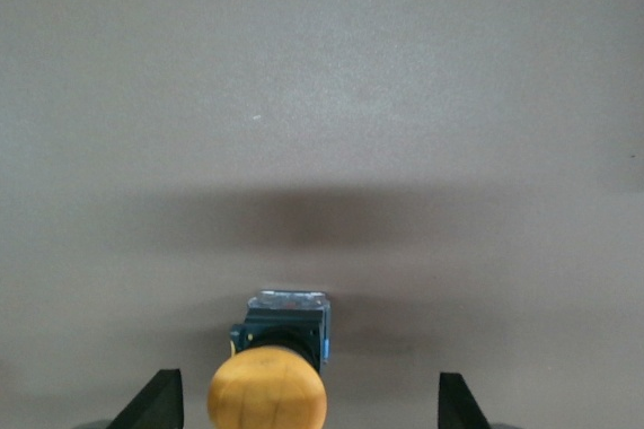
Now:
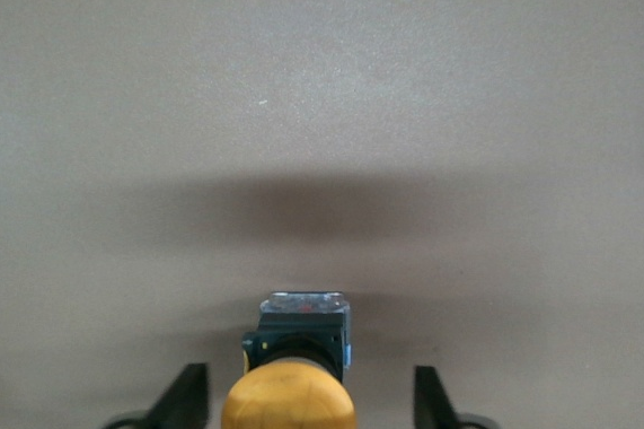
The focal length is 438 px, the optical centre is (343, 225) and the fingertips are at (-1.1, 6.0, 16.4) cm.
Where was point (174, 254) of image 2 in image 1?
[171, 253]
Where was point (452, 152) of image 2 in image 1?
[428, 168]
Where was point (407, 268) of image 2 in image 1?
[385, 272]
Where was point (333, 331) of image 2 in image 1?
[312, 326]
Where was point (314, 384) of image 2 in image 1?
[289, 367]
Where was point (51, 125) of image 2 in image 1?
[63, 132]
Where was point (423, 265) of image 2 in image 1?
[399, 270]
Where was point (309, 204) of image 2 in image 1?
[297, 212]
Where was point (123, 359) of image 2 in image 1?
[120, 347]
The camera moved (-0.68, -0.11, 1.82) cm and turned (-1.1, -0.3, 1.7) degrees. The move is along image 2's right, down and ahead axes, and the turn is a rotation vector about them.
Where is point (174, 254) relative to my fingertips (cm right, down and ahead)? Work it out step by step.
In image 1: (171, 253)
Lens distortion: small
Without the rotation = (171, 253) rotated by (1.1, 0.3, -1.7) degrees = (175, 250)
Shift in y = 250 - 254 = -4 px, too small to triangulate
Estimated depth: about 19.2 cm
Right of the camera = (x - centre x) * depth / focal length = (174 - 343) * 19.2 / 438 = -7.4 cm
Down from the camera = (y - centre y) * depth / focal length = (254 - 225) * 19.2 / 438 = 1.3 cm
Offset = (right, down, depth) - fingertips = (-7.4, 1.3, 19.2) - (-1.1, 6.0, 16.4) = (-6.3, -4.7, 2.8) cm
Between the fingers? no
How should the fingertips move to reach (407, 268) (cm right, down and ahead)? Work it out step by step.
In image 1: (385, 272)
Lens distortion: small
Without the rotation = (385, 272) rotated by (1.1, 0.3, -1.7) degrees = (388, 262)
Shift in x = 388 - 407 = -19 px
Pixels from centre = 388 - 343 = 45 px
Depth = (focal length * move right - pixels from centre * move ahead) / shift = (438 * (-0.68) - 45 * 1.82) / (-19) = (-297.84 - 81.9) / (-19) = -379.74 / (-19) = 20.0 cm
Right of the camera = (x - centre x) * depth / focal length = (407 - 343) * 20.0 / 438 = 2.9 cm
Down from the camera = (y - centre y) * depth / focal length = (268 - 225) * 20.0 / 438 = 2.0 cm
Offset = (right, down, depth) - fingertips = (2.9, 2.0, 20.0) - (-1.1, 6.0, 16.4) = (4.0, -4.0, 3.6) cm
Between the fingers? no
